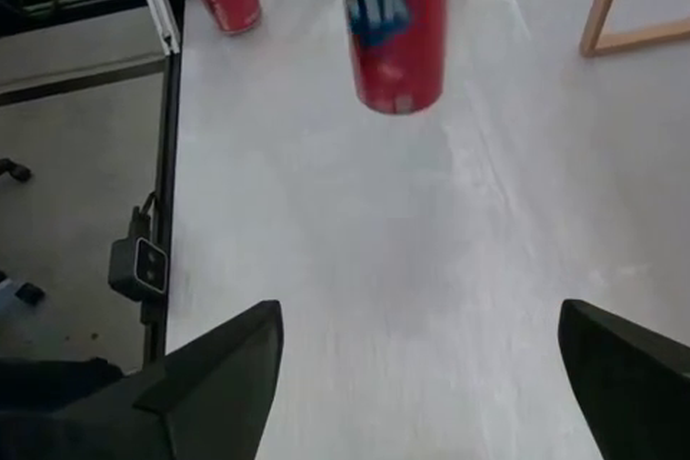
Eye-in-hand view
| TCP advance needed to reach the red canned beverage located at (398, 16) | 20 cm |
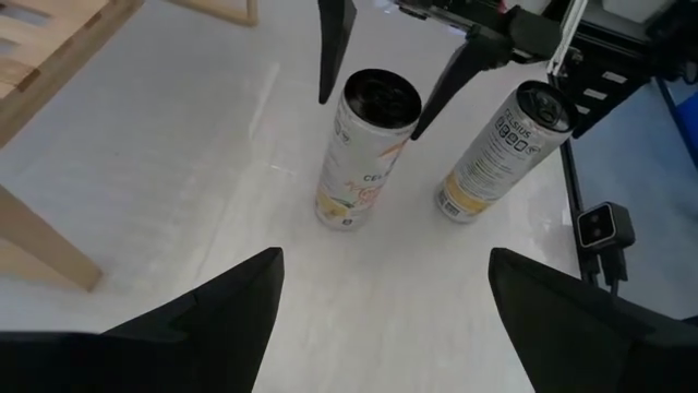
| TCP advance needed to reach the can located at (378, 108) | 14 cm |
